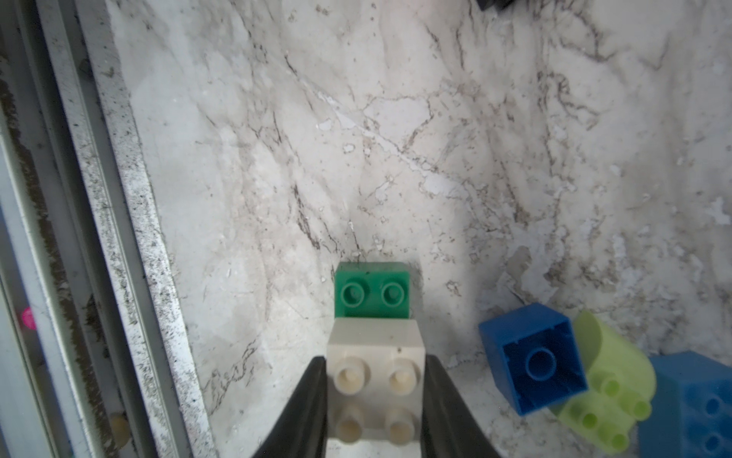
Q1. the 3d offset from hand to the white square lego brick at (374, 353) in hand frame
A1. right: 0.2 centimetres, then up: 1.9 centimetres, then back: 0.7 centimetres

Q2. the 3d offset from hand to the lime brick at (603, 412) in hand frame
[A] right: 10.2 centimetres, then up: 2.9 centimetres, then forward: 0.4 centimetres
[B] left: 10.2 centimetres, then up: 2.9 centimetres, then forward: 0.4 centimetres
[C] left: 10.2 centimetres, then down: 2.9 centimetres, then forward: 0.4 centimetres
[D] right: 10.2 centimetres, then down: 2.9 centimetres, then forward: 0.4 centimetres
A2. [D] right: 10.2 centimetres, then down: 2.9 centimetres, then forward: 0.4 centimetres

Q3. please estimate depth for the blue brick at (530, 344)
[A] 6.3 centimetres
[B] 19.8 centimetres
[C] 11.2 centimetres
A3. [C] 11.2 centimetres

Q4. Does the blue brick at (530, 344) sit on the left-hand side of the gripper in this picture?
[A] No
[B] Yes
A4. [A] No

